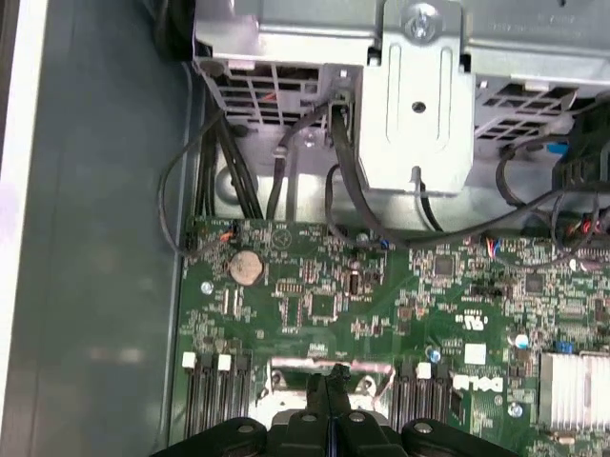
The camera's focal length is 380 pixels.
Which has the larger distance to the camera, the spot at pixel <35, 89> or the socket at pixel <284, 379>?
The socket at pixel <284, 379> sits farther back.
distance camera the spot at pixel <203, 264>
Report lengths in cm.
Maybe 23.6 cm.
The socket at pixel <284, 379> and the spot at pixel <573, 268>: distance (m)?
Best guess: 0.196 m.
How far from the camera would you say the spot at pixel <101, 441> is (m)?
Depth: 0.153 m.
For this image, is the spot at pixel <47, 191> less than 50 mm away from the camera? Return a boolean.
false
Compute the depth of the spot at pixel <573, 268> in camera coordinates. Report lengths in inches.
Depth: 9.4 in.
